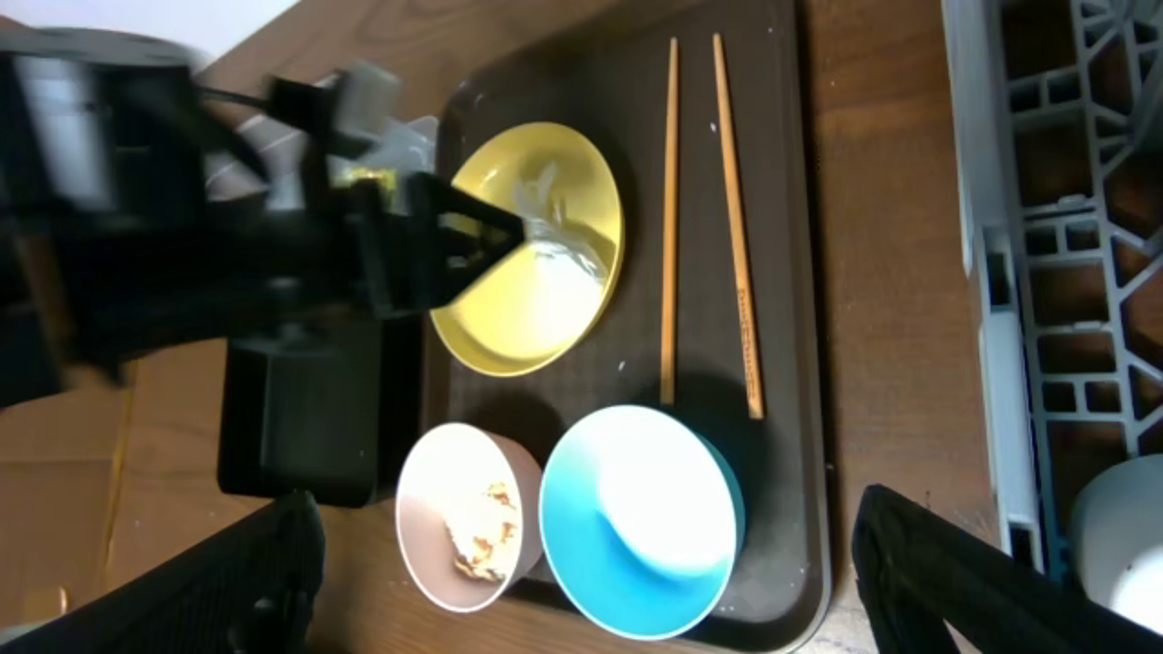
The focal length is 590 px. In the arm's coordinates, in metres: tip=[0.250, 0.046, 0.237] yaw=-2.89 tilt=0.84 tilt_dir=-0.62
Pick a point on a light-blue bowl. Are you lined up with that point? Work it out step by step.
Light-blue bowl: pixel (640, 487)
Going straight down, the gripper lands at: (868, 468)
Error right in the image ~ -0.127 m
Error up in the image ~ -0.016 m
Image right, in the arm's axes = (cos(yaw), sin(yaw)) = (cos(-2.89), sin(-2.89)) = (-0.969, -0.249)
Image up, in the arm's axes = (-sin(yaw), cos(yaw)) = (0.249, -0.969)
Move = error right * image right + error up * image up = -0.127 * (-0.969, -0.249) + (-0.016) * (0.249, -0.969) = (0.119, 0.047) m
New position = tip + move = (0.250, 0.046) + (0.119, 0.047) = (0.369, 0.093) m
Distance to move = sqrt(0.119**2 + 0.047**2) = 0.128 m
Lined up (within 0.02 m)? 0.128 >= 0.02, so no
